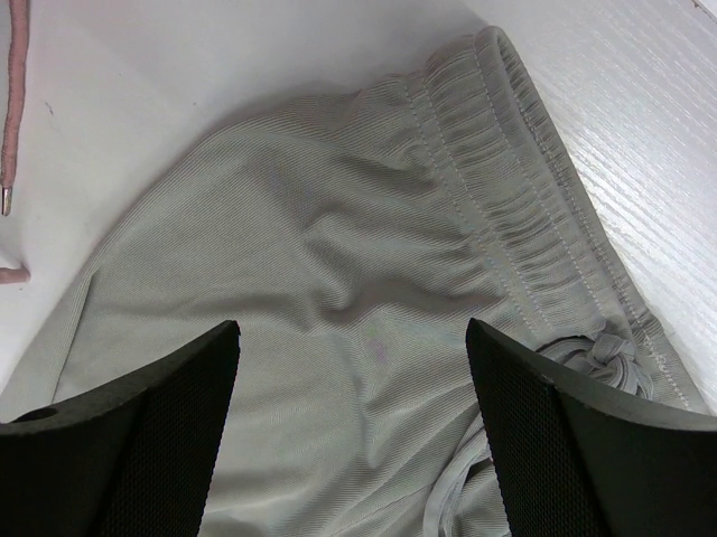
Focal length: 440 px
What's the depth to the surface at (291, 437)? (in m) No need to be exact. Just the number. 0.25
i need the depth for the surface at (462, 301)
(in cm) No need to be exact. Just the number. 18
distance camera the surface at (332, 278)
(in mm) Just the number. 196
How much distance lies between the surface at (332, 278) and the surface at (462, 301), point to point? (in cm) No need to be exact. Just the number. 6
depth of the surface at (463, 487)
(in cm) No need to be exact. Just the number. 23
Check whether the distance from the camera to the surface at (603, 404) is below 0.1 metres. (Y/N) Y.
